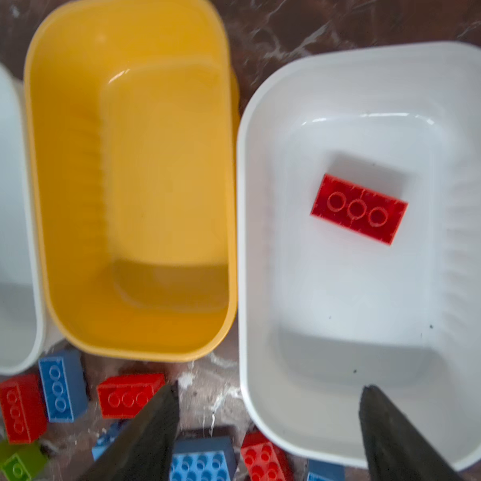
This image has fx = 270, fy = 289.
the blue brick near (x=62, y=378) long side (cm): 7
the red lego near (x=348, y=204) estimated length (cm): 6
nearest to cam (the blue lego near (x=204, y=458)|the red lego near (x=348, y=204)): red lego
